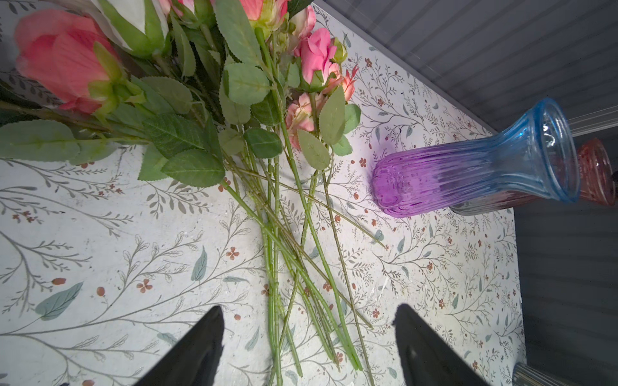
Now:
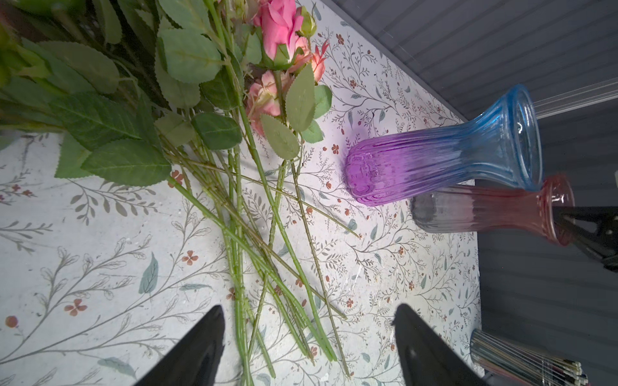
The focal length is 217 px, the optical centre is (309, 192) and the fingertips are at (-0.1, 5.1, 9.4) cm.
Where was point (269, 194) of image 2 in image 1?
[303, 200]
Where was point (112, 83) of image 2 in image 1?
[187, 106]
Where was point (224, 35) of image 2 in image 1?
[272, 66]
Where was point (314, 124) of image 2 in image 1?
[343, 139]
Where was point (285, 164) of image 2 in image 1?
[317, 174]
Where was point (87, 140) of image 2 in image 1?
[165, 150]
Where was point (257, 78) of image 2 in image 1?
[295, 99]
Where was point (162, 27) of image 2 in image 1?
[227, 62]
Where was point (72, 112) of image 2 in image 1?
[157, 128]
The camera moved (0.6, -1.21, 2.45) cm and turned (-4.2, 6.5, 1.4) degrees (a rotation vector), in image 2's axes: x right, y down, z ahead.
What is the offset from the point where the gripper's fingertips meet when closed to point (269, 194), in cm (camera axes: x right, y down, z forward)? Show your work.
Match in image 1: (303, 200)
Lens distortion: small, but non-square pixels can throw off triangulation
Depth ≈ 22.0 cm
Right of the camera = (x - centre x) · depth / focal length = (269 - 309) · 22.0 / 217 = -4.1 cm
Down from the camera = (y - centre y) · depth / focal length = (194 - 192) · 22.0 / 217 = 0.2 cm
From the fingertips = (right, down, depth) - fingertips = (-4.1, 0.2, 22.0) - (-0.1, 5.1, 9.4) = (-4.0, -4.9, 12.6) cm
Would the fingertips close on that exact spot? no
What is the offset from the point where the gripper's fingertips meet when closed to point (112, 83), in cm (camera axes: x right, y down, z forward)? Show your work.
Match in image 1: (187, 106)
Lens distortion: small
Without the rotation = (187, 106) rotated by (4.2, -6.5, -1.4) degrees = (145, 83)
Disparity in x = 145 - 112 = 33 px
Pixels from centre = 145 - 309 = -164 px
Depth = (focal length · move right - pixels from centre · move ahead) / disparity = (217 · 0.6 - (-164) · 2.45) / 33 = (130.2 - (-401.8)) / 33 = 532 / 33 = 16.1 cm
Right of the camera ≈ -14.6 cm
Down from the camera ≈ -7.6 cm
From the fingertips = (right, down, depth) - fingertips = (-14.6, -7.6, 16.1) - (-0.1, 5.1, 9.4) = (-14.5, -12.7, 6.7) cm
Would the fingertips close on that exact spot? no
